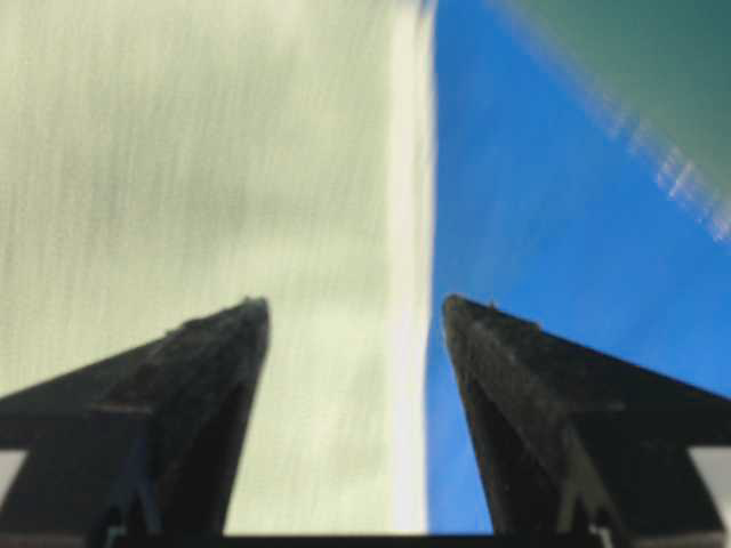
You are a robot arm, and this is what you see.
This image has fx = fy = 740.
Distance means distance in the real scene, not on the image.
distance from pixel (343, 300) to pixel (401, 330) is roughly 2 cm
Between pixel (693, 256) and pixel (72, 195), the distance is 23 cm.
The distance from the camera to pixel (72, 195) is 24 cm.
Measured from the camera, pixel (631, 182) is 28 cm away.
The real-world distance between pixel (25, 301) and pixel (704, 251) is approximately 24 cm.
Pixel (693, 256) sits 28 cm from the camera.
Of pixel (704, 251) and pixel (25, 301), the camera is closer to pixel (25, 301).
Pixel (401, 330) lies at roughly 26 cm from the camera.
